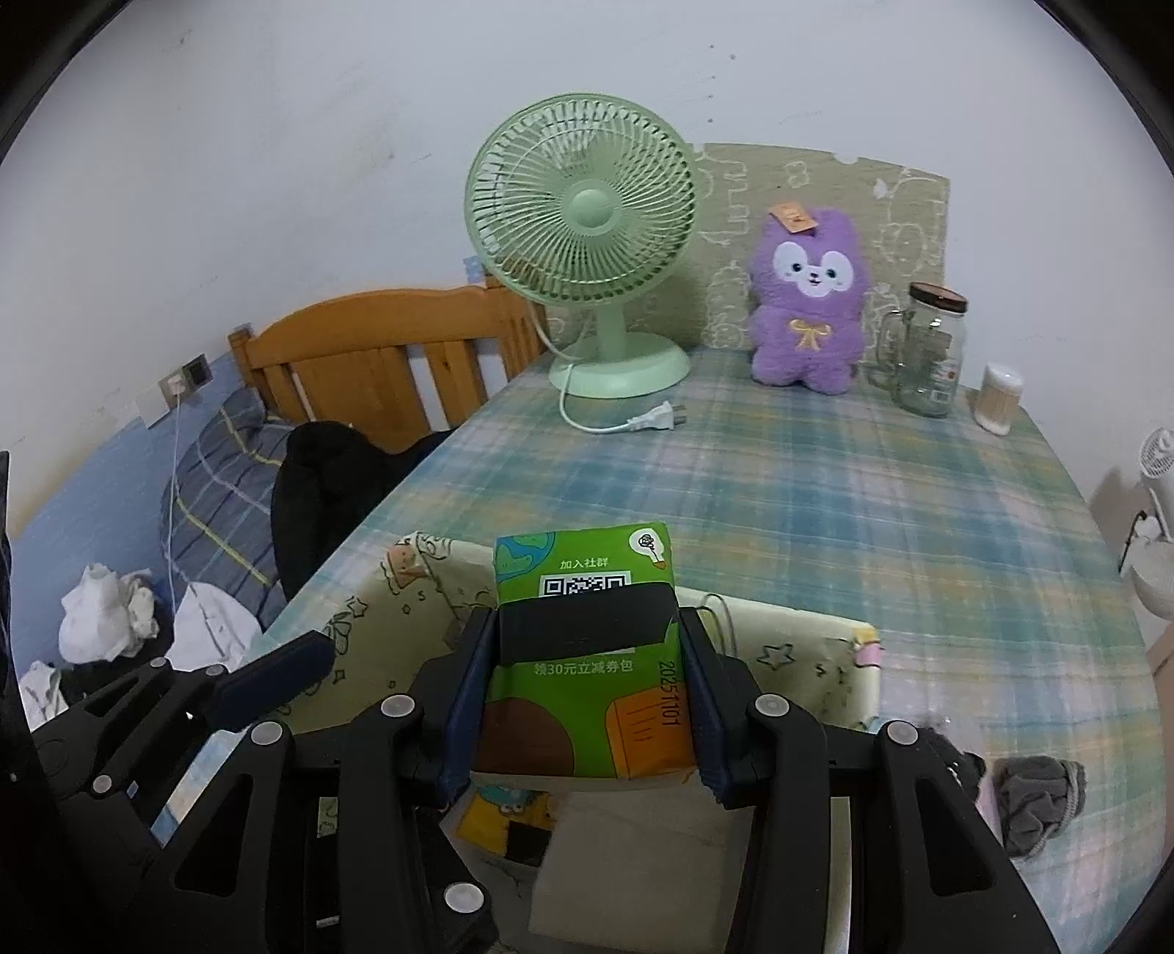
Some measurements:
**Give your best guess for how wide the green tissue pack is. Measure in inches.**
1.7

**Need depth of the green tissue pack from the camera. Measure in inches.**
4.2

